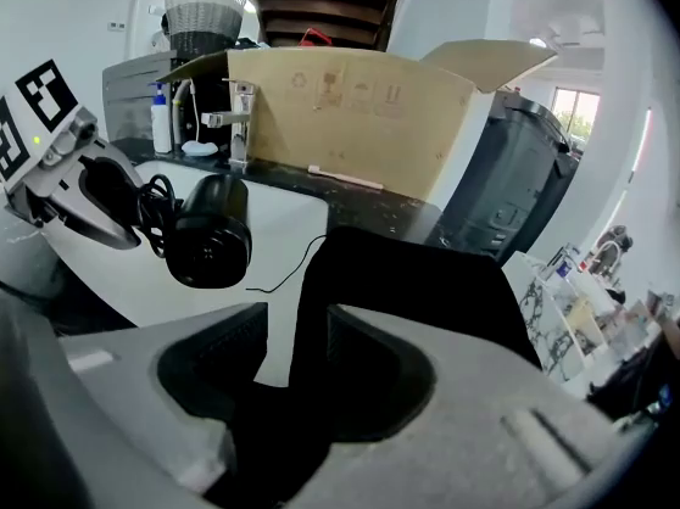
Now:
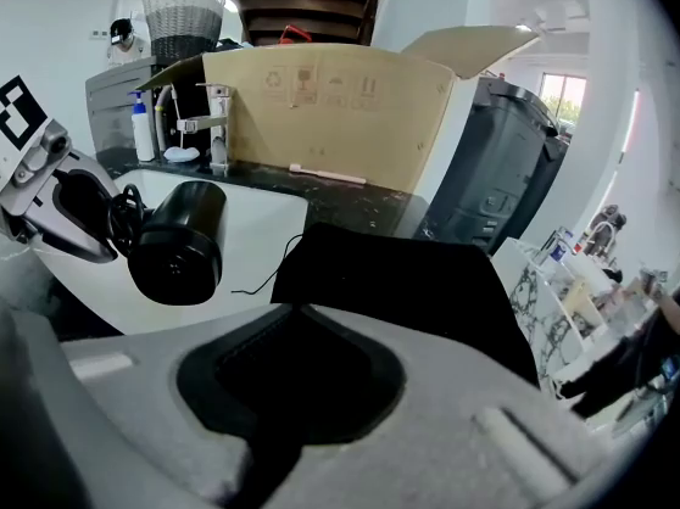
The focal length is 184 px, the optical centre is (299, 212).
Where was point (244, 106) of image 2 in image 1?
[266, 105]
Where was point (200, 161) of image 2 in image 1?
[218, 156]
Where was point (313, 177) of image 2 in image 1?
[332, 179]
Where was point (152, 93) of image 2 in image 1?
[171, 86]
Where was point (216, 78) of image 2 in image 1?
[240, 75]
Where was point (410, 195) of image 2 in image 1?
[424, 203]
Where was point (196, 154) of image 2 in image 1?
[215, 149]
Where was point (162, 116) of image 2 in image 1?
[179, 110]
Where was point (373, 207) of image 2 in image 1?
[392, 213]
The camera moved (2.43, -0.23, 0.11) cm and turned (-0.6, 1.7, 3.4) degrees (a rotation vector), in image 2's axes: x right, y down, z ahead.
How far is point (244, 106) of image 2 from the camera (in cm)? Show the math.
Same point in image 1: (266, 105)
Lens distortion: too large to triangulate
Depth ≈ 35.5 cm
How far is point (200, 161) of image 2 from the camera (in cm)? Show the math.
Same point in image 1: (218, 156)
Lens distortion: too large to triangulate
Depth ≈ 39.9 cm
